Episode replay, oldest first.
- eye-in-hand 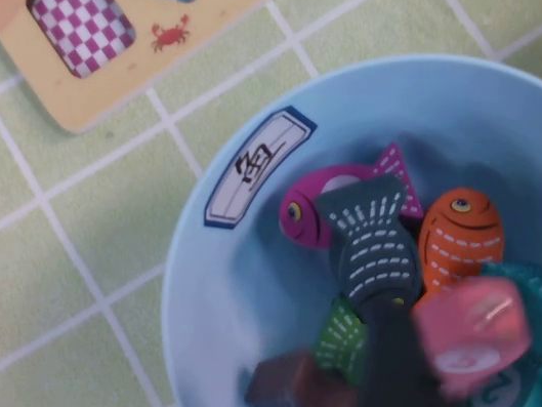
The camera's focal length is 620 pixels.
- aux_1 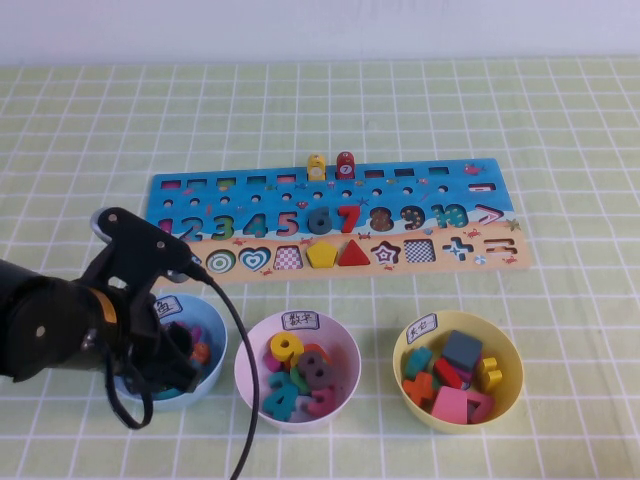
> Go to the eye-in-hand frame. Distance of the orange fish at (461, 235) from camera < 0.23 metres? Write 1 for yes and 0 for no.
1
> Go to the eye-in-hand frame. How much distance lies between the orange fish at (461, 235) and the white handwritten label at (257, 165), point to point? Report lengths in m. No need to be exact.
Somewhere around 0.06 metres.
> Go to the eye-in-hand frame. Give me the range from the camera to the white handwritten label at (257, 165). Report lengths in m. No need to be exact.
I'd estimate 0.17 metres.
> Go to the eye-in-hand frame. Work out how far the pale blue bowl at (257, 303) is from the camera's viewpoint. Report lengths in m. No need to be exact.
About 0.19 metres.
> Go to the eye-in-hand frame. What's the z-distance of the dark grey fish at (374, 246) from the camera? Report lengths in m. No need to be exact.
Somewhere near 0.17 metres.
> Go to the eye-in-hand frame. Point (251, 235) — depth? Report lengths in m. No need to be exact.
It's 0.19 metres away.
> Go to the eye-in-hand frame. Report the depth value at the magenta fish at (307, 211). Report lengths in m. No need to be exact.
Maybe 0.18 metres.
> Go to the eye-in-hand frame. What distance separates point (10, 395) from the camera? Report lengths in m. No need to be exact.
0.20 metres from the camera.
